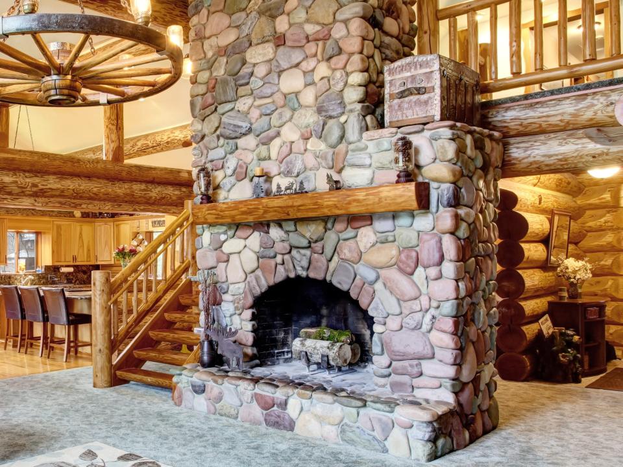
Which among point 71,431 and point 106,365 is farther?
point 106,365

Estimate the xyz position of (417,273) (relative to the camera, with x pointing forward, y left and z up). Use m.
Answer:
(4.40, -0.77, -0.29)

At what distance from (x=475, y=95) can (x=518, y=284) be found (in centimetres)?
249

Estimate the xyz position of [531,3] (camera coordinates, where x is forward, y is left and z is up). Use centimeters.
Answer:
(747, -271, 283)

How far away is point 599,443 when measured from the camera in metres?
4.37

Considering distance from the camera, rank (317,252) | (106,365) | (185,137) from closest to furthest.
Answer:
(317,252) → (106,365) → (185,137)

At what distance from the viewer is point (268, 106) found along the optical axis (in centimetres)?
525

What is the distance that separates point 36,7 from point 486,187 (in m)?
3.34

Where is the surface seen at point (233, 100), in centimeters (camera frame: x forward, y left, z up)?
(550, 71, 120)

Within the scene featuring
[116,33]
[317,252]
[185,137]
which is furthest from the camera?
[185,137]

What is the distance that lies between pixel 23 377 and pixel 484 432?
5.17 m

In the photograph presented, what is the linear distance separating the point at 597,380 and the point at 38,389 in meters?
5.94

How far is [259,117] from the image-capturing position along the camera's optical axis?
5.32 meters

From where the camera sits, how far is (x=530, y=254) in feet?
22.5

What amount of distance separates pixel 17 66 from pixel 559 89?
3925 mm

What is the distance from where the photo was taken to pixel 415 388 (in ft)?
14.4

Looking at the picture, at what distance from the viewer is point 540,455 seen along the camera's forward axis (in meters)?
4.11

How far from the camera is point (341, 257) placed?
4.79 metres

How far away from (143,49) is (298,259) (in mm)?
4486

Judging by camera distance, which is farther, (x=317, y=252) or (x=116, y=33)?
(x=317, y=252)

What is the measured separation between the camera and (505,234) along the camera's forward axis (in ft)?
22.1

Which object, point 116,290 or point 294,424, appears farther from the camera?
point 116,290

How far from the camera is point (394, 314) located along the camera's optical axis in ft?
14.8
